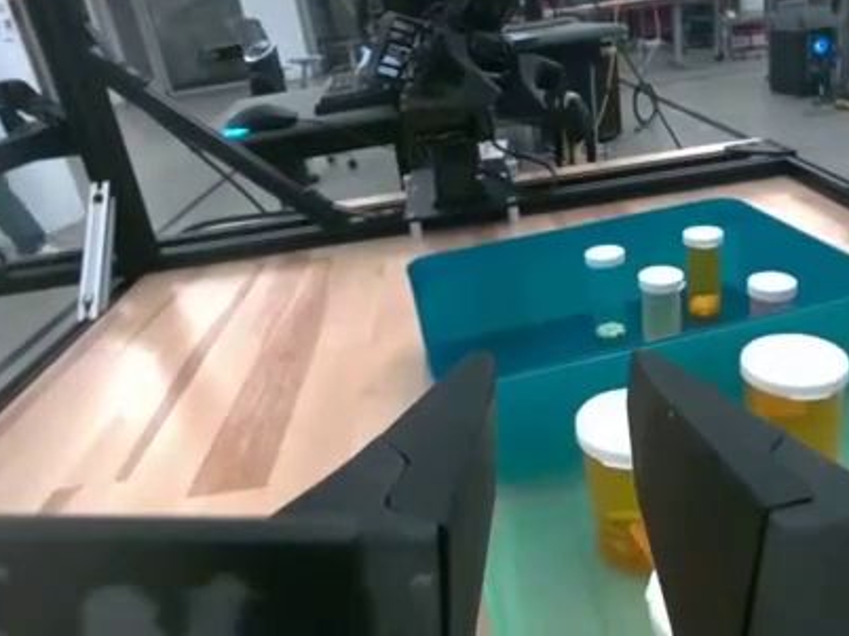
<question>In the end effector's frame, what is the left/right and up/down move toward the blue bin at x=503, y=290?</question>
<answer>0.1 inches left, 5.5 inches down</answer>
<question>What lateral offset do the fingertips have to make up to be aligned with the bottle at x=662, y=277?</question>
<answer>3.7 inches right</answer>
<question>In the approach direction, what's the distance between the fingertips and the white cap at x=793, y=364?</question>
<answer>6.7 inches</answer>
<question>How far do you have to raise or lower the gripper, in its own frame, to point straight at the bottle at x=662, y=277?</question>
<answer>3.9 inches down</answer>
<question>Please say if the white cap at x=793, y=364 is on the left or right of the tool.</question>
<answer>Right</answer>
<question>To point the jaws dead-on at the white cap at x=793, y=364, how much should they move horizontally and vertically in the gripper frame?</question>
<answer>4.9 inches right, 3.6 inches down</answer>
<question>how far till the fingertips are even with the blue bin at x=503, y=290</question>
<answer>14.5 inches</answer>
